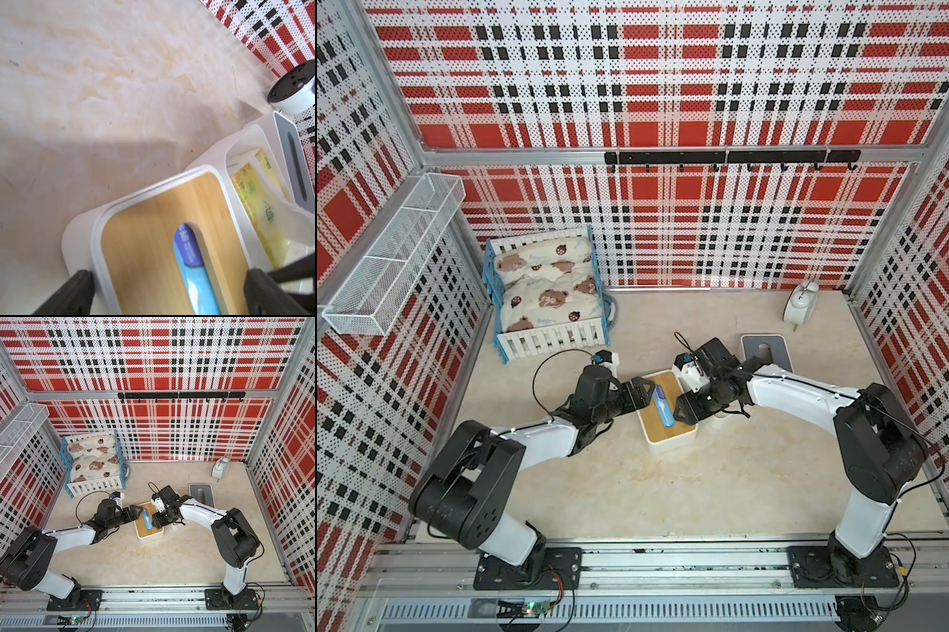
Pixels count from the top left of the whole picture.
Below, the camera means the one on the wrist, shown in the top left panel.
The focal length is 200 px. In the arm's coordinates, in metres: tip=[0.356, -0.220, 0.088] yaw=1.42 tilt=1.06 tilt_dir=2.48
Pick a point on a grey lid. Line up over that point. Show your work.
Grey lid: at (289, 156)
Going straight down, the gripper lands at: (148, 278)
Error right in the image ≈ 0.275 m
Error up in the image ≈ 0.156 m
Image right, in the arm's axes = (cos(yaw), sin(yaw)) = (cos(1.42), sin(1.42)) = (0.150, 0.989)
Image up, in the arm's axes = (-sin(yaw), cos(yaw)) = (-0.989, 0.150)
Move = error right * image right + error up * image up = 0.275 * (0.150, 0.989) + 0.156 * (-0.989, 0.150) = (-0.113, 0.295) m
Target = tip + move = (0.356, -0.220) + (-0.113, 0.295) = (0.243, 0.075) m
Length of the move = sqrt((-0.113)^2 + 0.295^2) = 0.316 m
Lined up already (within 0.02 m)? 0.316 >= 0.02, so no
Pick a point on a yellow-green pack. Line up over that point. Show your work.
Yellow-green pack: at (260, 204)
Going straight down, the gripper lands at: (148, 278)
Error right in the image ≈ 0.148 m
Error up in the image ≈ 0.062 m
Image right, in the arm's axes = (cos(yaw), sin(yaw)) = (cos(1.42), sin(1.42)) = (0.150, 0.989)
Image up, in the arm's axes = (-sin(yaw), cos(yaw)) = (-0.989, 0.150)
Move = error right * image right + error up * image up = 0.148 * (0.150, 0.989) + 0.062 * (-0.989, 0.150) = (-0.039, 0.156) m
Target = tip + move = (0.356, -0.220) + (-0.039, 0.156) = (0.317, -0.064) m
Length of the move = sqrt((-0.039)^2 + 0.156^2) = 0.161 m
Lined up already (within 0.02 m)? 0.161 >= 0.02, so no
